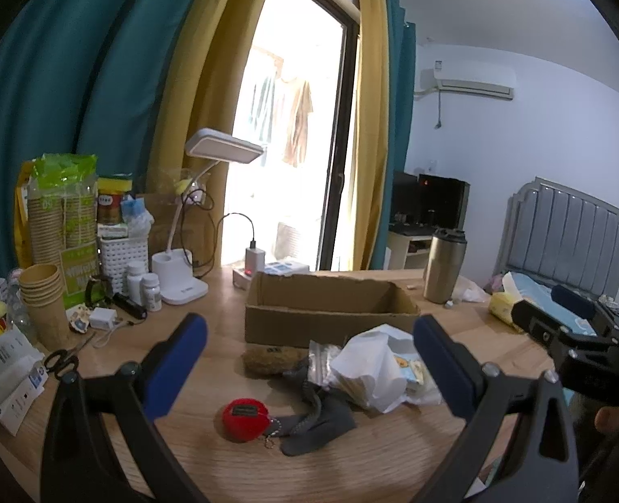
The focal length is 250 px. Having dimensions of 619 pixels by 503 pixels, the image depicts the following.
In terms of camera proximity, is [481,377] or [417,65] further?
[417,65]

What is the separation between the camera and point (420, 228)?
65.28 inches

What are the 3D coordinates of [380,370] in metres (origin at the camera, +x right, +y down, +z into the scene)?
(0.072, 0.121, 0.226)

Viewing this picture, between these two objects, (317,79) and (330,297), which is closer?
(330,297)

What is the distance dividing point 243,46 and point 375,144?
2.518 feet

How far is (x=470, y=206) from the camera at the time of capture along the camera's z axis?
1.839 meters

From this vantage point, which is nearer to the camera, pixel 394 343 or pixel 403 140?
pixel 394 343

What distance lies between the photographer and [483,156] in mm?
1691

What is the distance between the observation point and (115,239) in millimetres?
346

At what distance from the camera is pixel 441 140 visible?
1901 millimetres

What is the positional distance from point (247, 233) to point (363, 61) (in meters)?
1.540

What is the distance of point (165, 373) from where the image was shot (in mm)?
68

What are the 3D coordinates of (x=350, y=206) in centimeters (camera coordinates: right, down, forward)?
(20.7, -22.7, 124.5)

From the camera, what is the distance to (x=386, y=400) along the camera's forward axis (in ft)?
0.677

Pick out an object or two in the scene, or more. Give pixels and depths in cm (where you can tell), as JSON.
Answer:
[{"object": "open cardboard box", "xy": [330, 309]}, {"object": "desk lamp", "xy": [180, 284], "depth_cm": 43.8}, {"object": "grey sock", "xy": [320, 424], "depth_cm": 20.3}, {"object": "red round keychain", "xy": [244, 418], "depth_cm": 18.7}]

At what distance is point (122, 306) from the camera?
0.333 meters

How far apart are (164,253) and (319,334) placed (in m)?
0.336

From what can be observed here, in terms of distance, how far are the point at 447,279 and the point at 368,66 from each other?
1087 millimetres
